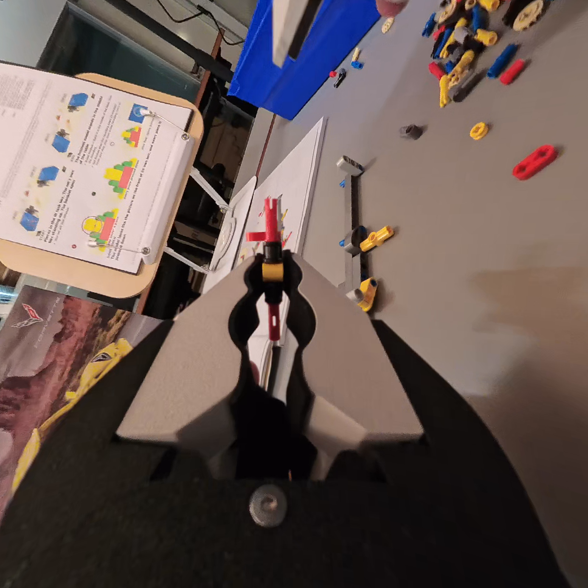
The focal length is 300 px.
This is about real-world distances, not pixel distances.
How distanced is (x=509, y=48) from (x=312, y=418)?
0.701 ft

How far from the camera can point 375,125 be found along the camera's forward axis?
264 millimetres

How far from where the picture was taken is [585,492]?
3.88 inches

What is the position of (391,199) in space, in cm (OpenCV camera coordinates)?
(6.7, -6.5, 21.7)

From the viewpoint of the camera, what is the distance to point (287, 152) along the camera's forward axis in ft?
1.466

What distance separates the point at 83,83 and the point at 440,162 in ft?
1.886

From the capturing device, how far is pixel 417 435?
0.218ft

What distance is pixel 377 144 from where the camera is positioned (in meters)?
0.253

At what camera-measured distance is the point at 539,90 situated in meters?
0.151

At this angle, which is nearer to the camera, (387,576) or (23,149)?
(387,576)

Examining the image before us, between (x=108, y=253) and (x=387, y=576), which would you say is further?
(x=108, y=253)

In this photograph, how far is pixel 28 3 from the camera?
305.6 cm

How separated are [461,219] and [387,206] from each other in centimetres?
6.2

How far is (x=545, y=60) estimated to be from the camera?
0.503ft

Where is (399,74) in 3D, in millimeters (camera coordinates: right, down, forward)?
(85, -182, 258)

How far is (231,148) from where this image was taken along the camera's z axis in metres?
3.873

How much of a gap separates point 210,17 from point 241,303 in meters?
5.607

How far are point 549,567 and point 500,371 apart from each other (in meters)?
0.090

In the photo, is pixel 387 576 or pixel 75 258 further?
pixel 75 258

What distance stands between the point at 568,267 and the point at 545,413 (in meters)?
0.054

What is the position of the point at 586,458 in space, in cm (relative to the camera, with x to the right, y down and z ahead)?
(9.0, 5.1, 10.1)
